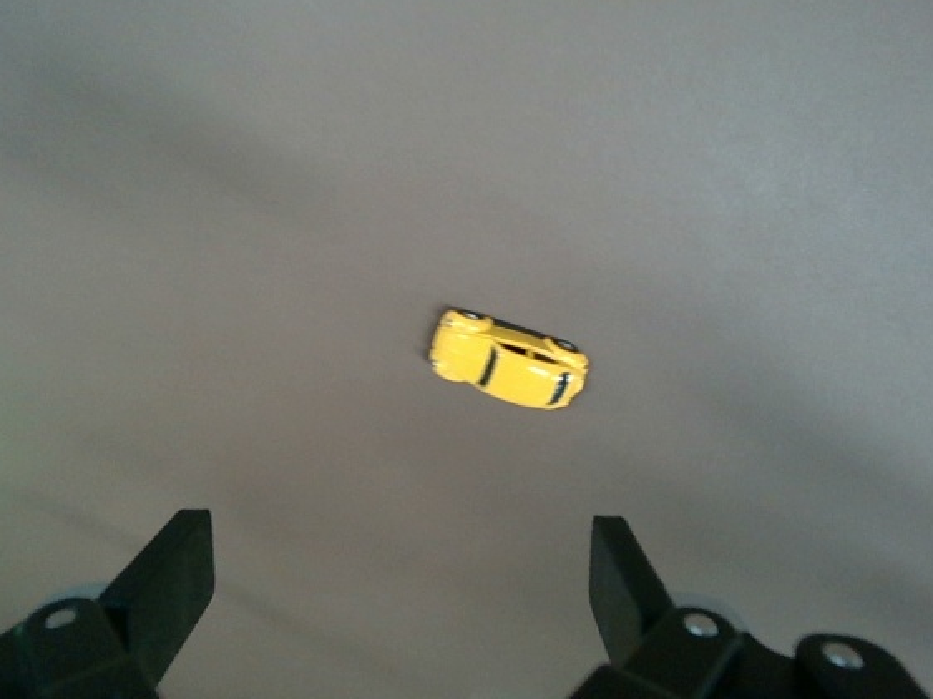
The estimated width of the yellow beetle car near (528, 367) is 2.0 inches.
